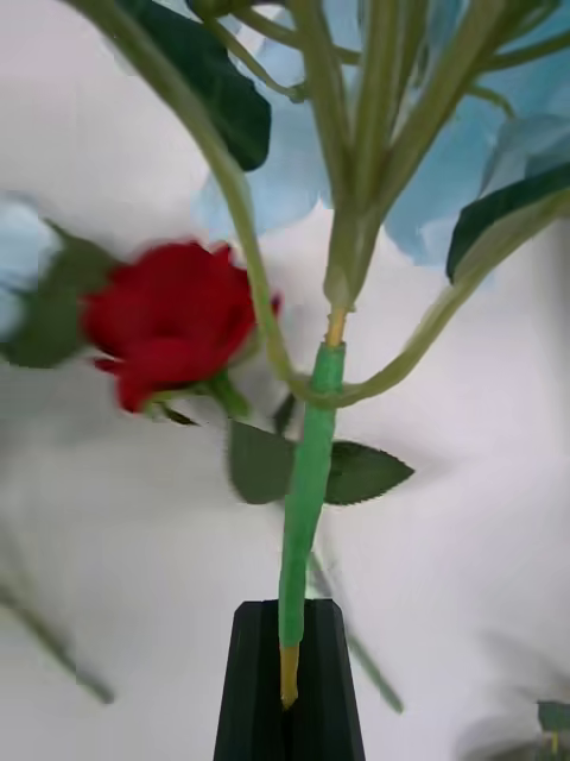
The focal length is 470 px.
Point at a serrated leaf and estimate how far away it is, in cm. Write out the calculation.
Location: (86, 268)
Endpoints: (33, 368), (84, 240)
Apparent span = sqrt((84 - 33)^2 + (368 - 240)^2) = 138 px
True span: about 7.5 cm
Depth = focal length * true span / apparent span = 470 * 7.5 / 138 = 25.5 cm
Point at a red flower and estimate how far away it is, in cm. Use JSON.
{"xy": [171, 315], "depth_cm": 19.4}
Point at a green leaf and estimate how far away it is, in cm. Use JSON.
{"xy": [353, 471], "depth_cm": 21.7}
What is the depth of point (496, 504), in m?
0.257
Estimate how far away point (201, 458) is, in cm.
27.5
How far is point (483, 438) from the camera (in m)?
0.250
